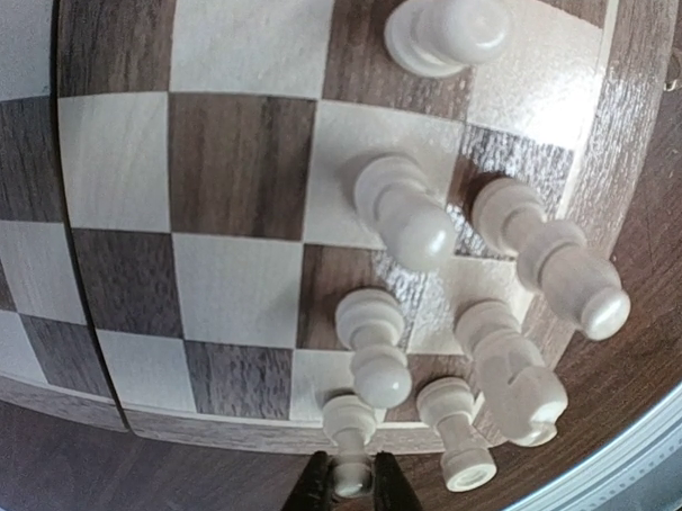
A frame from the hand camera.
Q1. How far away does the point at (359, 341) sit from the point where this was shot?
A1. I'd say 0.080 m.

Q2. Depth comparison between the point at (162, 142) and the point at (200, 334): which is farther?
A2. The point at (200, 334), by depth.

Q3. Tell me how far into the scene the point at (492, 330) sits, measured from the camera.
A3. I'd say 0.085 m.

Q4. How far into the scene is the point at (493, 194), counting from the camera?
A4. It's roughly 0.075 m from the lens.

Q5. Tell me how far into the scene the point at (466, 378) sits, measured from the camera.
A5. Close to 0.106 m.

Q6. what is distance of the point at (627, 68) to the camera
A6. It's roughly 0.065 m from the lens.

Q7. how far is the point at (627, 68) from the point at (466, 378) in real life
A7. Just about 0.097 m.

